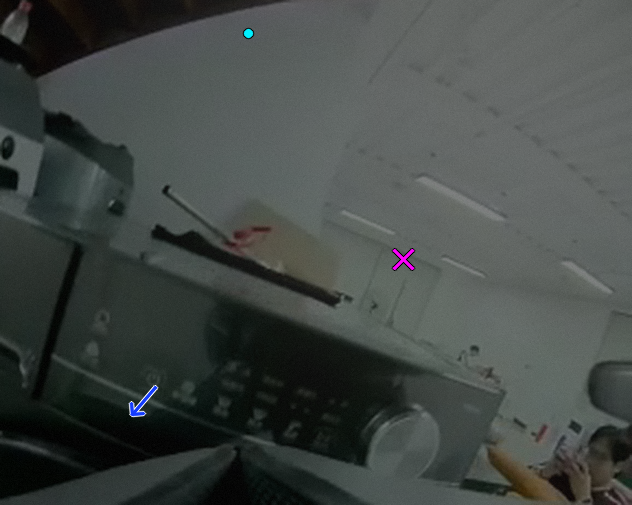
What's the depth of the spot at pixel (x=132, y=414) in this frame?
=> 0.20 m
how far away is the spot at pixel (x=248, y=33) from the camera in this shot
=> 1.56 m
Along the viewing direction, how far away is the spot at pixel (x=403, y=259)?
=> 6.48 m
